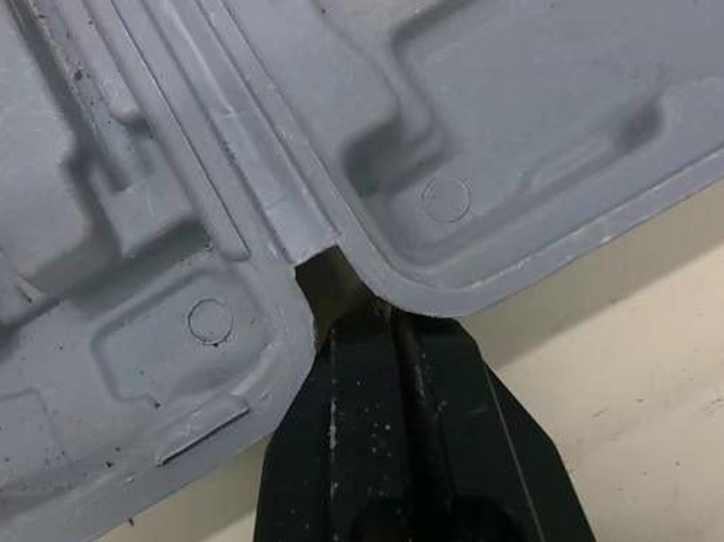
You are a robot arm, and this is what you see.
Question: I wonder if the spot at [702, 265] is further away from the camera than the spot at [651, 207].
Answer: Yes.

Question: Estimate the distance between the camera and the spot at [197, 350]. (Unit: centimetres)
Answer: 9.9 centimetres or so.

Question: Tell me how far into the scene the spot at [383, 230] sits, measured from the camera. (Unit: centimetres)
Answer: Roughly 9.3 centimetres from the viewpoint.

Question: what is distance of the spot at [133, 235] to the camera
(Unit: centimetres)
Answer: 9.5 centimetres, roughly.

